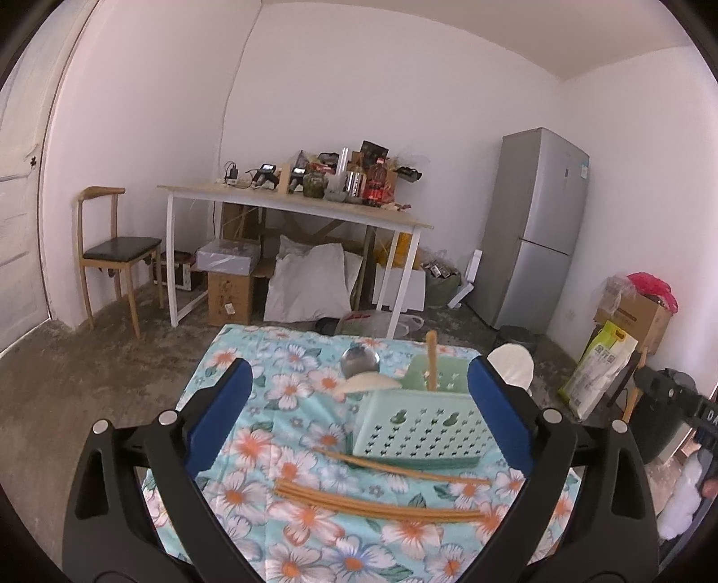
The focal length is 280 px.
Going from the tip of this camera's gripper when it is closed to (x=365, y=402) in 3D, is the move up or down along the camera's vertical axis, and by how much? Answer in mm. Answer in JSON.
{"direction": "down", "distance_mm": 87}

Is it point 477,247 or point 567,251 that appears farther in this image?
point 477,247

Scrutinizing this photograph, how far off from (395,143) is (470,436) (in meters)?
2.236

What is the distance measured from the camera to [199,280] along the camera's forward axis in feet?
5.494

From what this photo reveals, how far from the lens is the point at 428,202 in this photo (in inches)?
86.34

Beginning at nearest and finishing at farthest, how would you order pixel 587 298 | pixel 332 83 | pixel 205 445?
pixel 205 445, pixel 587 298, pixel 332 83

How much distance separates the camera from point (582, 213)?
1650mm

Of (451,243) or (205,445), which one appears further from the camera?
(451,243)

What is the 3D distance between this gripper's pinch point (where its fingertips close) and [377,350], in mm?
378

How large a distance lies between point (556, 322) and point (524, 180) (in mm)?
1237

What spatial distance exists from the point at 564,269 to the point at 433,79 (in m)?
1.968

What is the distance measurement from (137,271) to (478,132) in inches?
113.81

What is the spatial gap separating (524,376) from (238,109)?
2.705 meters

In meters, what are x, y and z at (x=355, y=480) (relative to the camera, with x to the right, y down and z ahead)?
(-0.006, 0.217, 0.253)

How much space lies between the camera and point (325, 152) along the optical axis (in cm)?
206.1

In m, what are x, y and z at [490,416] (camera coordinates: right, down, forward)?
(0.048, 0.049, 0.087)

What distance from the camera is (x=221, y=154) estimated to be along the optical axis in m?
2.062

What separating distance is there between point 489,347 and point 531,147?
1.517 meters

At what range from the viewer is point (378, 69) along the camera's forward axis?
1.842 metres

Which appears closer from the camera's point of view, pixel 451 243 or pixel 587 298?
pixel 587 298

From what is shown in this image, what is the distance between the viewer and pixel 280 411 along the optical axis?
317 mm

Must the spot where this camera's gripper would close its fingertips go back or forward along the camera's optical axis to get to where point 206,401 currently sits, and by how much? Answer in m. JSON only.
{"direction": "back", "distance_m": 0.056}

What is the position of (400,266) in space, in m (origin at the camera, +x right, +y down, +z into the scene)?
(0.282, -0.140, 1.958)

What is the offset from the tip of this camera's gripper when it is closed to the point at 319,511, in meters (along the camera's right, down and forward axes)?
(-0.041, 0.189, 0.074)

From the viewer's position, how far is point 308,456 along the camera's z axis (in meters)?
0.263

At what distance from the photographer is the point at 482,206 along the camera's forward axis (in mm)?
2222

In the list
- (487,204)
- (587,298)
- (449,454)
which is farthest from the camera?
(487,204)
